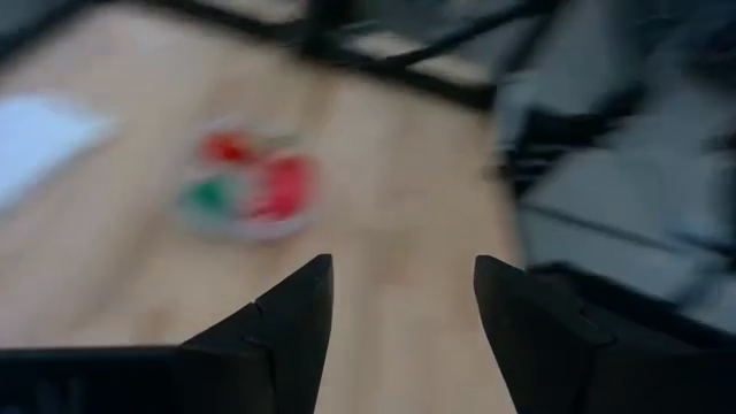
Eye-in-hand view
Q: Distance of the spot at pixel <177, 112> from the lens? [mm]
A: Maybe 524 mm.
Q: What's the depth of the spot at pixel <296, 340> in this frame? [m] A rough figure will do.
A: Looks like 0.07 m.
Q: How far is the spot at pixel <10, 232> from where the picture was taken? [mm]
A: Maybe 364 mm.
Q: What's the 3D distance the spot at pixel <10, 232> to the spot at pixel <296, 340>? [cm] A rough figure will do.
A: Somewhere around 45 cm.
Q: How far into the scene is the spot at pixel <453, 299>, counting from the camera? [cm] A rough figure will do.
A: The depth is 46 cm.
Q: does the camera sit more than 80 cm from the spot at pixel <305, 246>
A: No.
